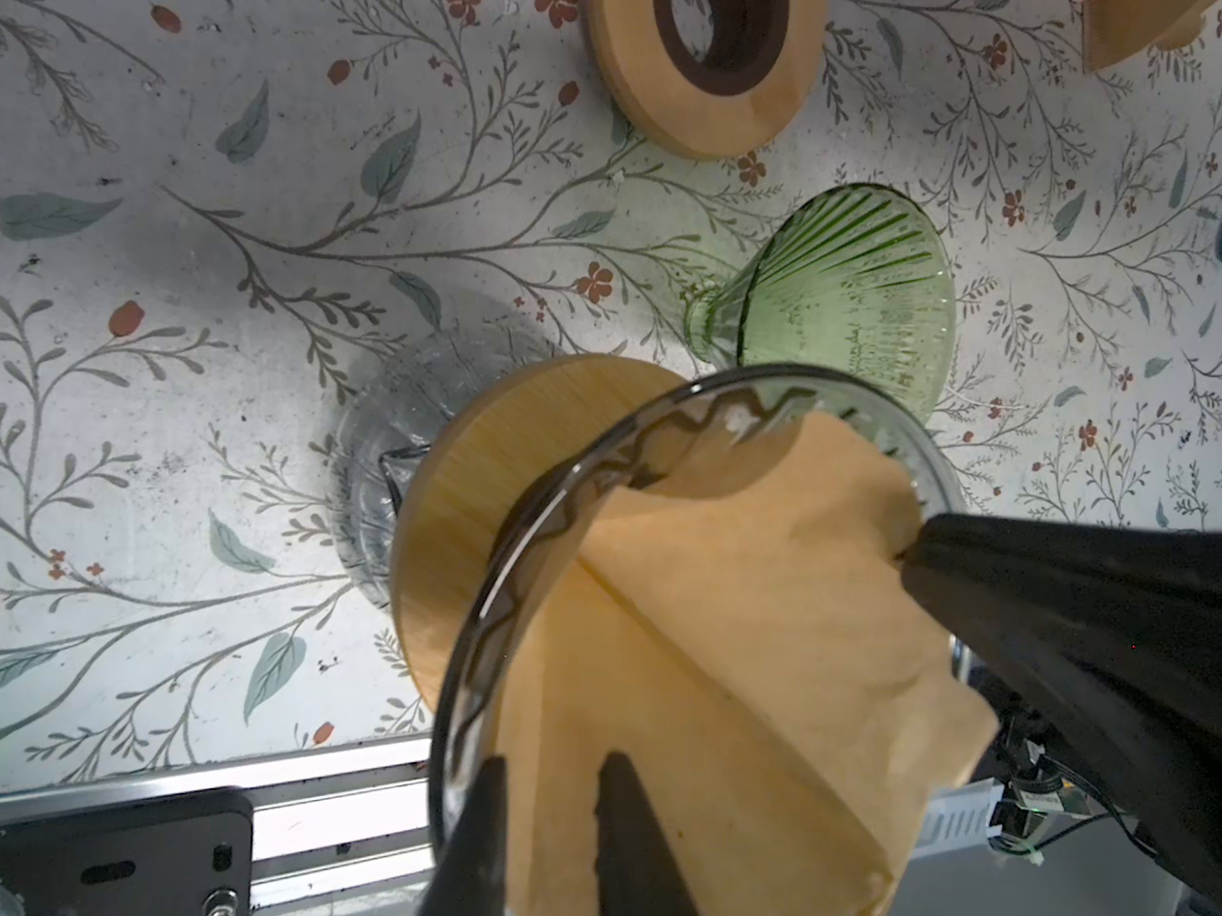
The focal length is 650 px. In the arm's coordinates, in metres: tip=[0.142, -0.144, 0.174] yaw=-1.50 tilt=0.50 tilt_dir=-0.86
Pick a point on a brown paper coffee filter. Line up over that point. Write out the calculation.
Brown paper coffee filter: at (729, 645)
Spot straight below the gripper: (441, 622)
Offset right in the picture ≈ 0.061 m
Offset up in the picture ≈ -0.007 m
Picture right, in the arm's axes = (cos(yaw), sin(yaw)) = (cos(-1.50), sin(-1.50)) = (0.071, -0.997)
Picture up, in the arm's axes = (-sin(yaw), cos(yaw)) = (0.997, 0.071)
Move = offset right × picture right + offset up × picture up = 0.061 × (0.071, -0.997) + (-0.007) × (0.997, 0.071) = (-0.003, -0.061) m
Target = tip + move = (0.142, -0.144) + (-0.003, -0.061) = (0.139, -0.205) m
Distance to move = √((-0.003)² + (-0.061)²) = 0.061 m
Lined up before moving (within 0.02 m)? 0.061 ≥ 0.02, so no
